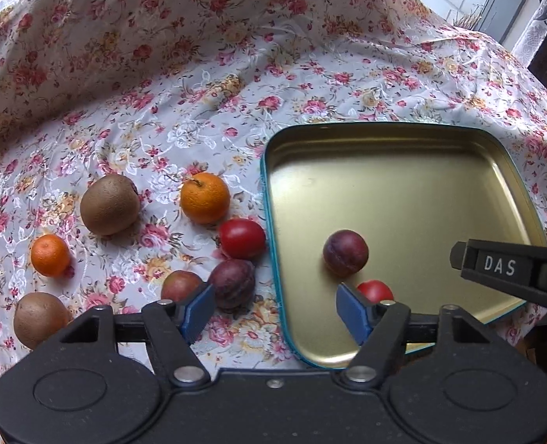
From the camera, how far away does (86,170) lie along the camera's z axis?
27.0cm

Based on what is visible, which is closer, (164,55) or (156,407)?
(156,407)

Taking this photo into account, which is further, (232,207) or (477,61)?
(477,61)

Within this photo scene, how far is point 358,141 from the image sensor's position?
0.284 meters

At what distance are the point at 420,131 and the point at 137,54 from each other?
0.363m

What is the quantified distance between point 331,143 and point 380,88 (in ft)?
0.459

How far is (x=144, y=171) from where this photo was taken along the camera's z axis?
0.893ft

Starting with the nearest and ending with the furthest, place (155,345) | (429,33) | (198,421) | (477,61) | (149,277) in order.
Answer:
1. (198,421)
2. (155,345)
3. (149,277)
4. (477,61)
5. (429,33)

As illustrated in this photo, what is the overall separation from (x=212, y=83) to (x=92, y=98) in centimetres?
17.9

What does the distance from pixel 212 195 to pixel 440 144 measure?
0.870 feet

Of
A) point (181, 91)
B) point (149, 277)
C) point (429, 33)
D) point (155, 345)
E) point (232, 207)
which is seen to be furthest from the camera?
point (429, 33)

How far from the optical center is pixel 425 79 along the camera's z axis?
0.363 metres

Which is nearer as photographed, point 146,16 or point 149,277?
point 149,277

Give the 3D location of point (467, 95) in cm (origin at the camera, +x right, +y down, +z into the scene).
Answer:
(29.8, -19.5, 34.6)

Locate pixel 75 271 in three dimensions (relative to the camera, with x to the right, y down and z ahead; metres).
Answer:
(-0.185, 0.047, 0.225)

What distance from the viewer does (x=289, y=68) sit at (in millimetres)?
353

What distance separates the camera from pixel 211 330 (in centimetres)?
21.4

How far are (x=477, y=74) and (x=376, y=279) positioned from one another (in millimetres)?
404

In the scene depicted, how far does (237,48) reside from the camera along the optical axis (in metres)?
0.333

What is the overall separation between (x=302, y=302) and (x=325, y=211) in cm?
8.5

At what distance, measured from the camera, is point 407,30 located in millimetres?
404

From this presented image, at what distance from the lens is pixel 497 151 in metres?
0.283

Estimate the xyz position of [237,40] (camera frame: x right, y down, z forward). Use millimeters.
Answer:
(-48, -239, 329)
